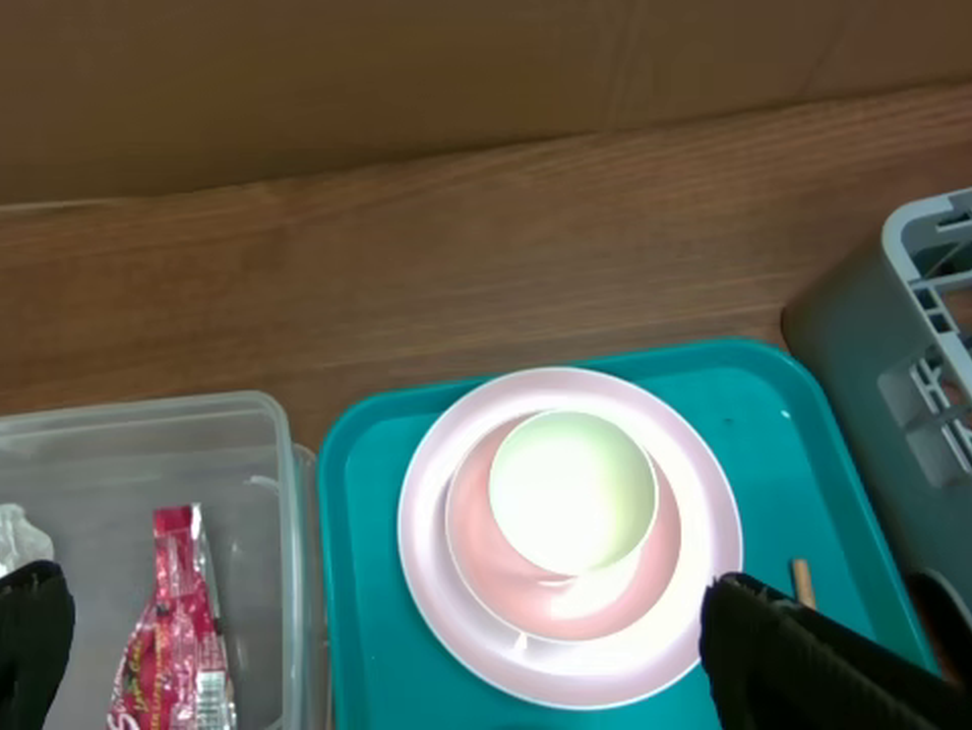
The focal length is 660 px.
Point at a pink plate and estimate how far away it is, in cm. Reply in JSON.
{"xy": [602, 672], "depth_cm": 34.3}
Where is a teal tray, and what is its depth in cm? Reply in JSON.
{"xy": [739, 387], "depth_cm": 40.2}
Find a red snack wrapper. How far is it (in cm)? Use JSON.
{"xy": [173, 696], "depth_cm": 35.6}
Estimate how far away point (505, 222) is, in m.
0.474
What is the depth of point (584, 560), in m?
0.288
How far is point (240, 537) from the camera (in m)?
0.409
